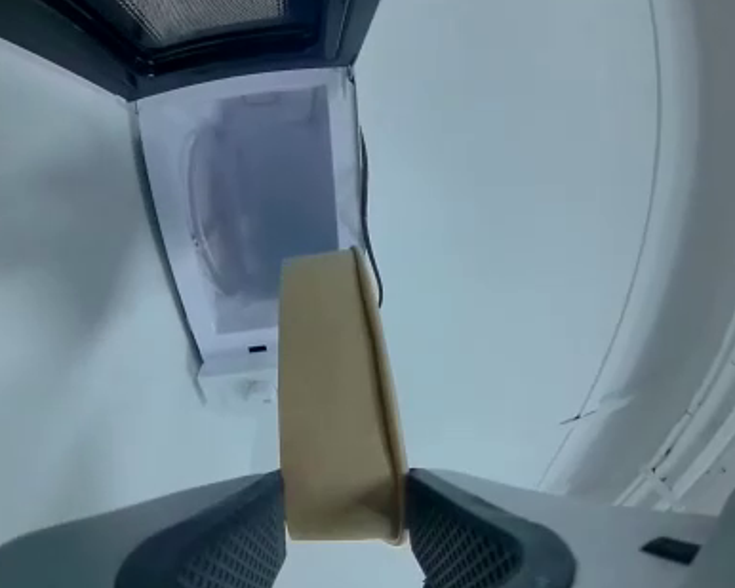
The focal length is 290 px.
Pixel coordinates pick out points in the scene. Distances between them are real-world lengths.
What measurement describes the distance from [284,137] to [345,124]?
74 millimetres

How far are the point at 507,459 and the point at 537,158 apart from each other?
1.421 metres

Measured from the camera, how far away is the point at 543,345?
40.32 inches

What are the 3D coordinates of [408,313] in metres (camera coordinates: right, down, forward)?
(0.119, 0.054, 0.825)

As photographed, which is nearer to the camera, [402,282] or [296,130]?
[296,130]

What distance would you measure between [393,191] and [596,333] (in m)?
1.128

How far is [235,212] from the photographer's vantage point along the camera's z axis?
34.3 centimetres

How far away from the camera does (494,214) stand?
2.530ft

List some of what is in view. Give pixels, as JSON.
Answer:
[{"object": "container", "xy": [337, 398]}]

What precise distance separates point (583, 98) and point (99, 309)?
47.57 inches

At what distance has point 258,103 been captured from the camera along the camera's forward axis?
11.81 inches

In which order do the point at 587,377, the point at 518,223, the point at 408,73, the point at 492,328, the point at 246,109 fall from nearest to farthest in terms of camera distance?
the point at 246,109 < the point at 408,73 < the point at 518,223 < the point at 492,328 < the point at 587,377

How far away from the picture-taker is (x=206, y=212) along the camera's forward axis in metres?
0.336

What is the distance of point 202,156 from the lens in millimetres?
308

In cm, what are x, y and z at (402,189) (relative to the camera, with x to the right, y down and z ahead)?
(8.7, -25.7, 69.0)

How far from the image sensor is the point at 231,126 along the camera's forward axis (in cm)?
30.3

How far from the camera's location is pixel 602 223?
2.886ft
